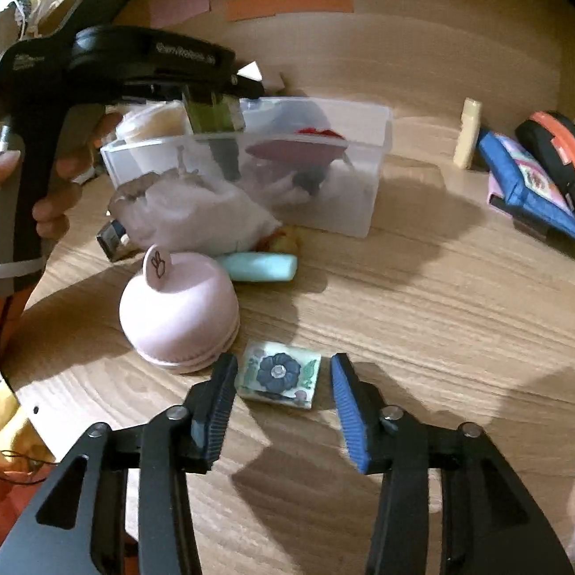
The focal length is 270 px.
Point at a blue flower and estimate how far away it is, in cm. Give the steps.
Pixel: (280, 372)
Endpoints: (273, 393), (283, 353)
Size in the image = sqrt((283 - 273)^2 + (393 - 353)^2) = 41 px
True size: about 1.9 cm
Distance from the camera = focal length * true size / size in the image = 270 * 1.9 / 41 = 12.5 cm
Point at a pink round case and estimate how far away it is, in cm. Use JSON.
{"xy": [179, 310], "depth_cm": 11.1}
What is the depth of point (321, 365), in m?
0.13
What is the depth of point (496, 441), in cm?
9.0
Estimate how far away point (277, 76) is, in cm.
32.5
